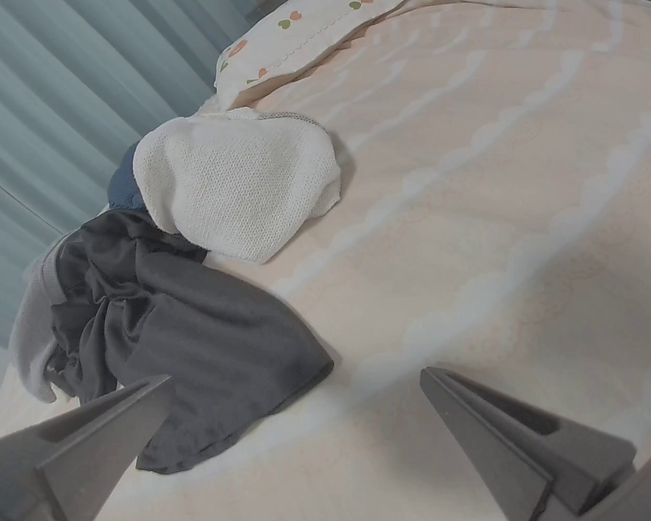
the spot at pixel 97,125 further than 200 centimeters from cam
nope
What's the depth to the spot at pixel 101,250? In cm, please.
18.8
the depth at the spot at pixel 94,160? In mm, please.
986
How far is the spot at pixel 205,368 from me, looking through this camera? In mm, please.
142
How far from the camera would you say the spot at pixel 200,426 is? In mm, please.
124
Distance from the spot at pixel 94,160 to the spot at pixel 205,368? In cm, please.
147.5
